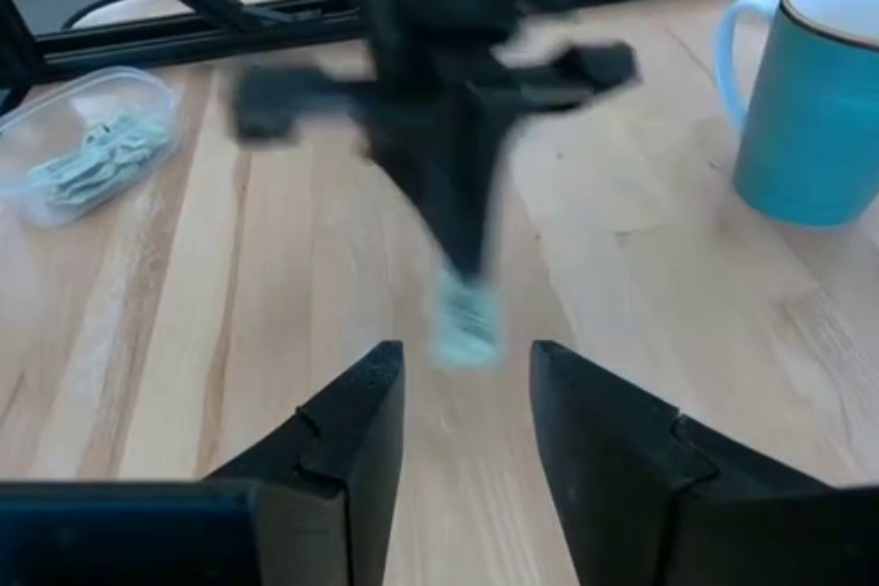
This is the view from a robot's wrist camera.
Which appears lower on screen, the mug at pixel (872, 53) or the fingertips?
the fingertips
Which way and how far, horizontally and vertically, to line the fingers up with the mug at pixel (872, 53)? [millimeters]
202 millimeters right, then 53 millimeters up
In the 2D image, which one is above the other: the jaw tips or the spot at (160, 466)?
the jaw tips
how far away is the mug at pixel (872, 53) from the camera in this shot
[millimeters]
265 millimeters
